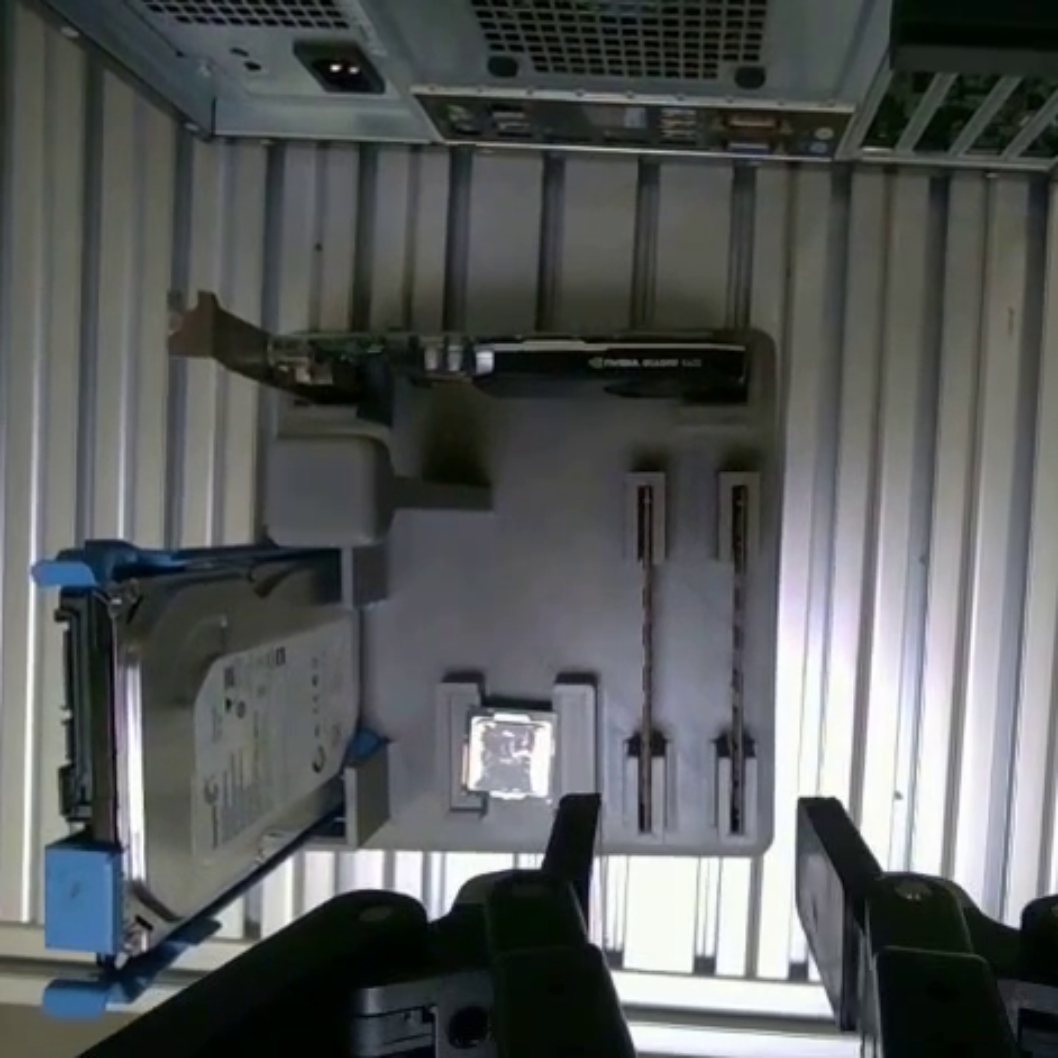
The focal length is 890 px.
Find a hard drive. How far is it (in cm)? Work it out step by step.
Location: (212, 661)
Edge pixels: (194, 552), (205, 916)
Apparent span = √((205 − 194)² + (916 − 552)²) = 364 px
Actual span ≈ 10.6 cm
Distance = focal length × actual span ÷ apparent span = 890 × 10.6 ÷ 364 = 25.9 cm
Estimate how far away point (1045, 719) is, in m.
0.365
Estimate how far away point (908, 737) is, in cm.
36.7
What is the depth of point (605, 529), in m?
0.359
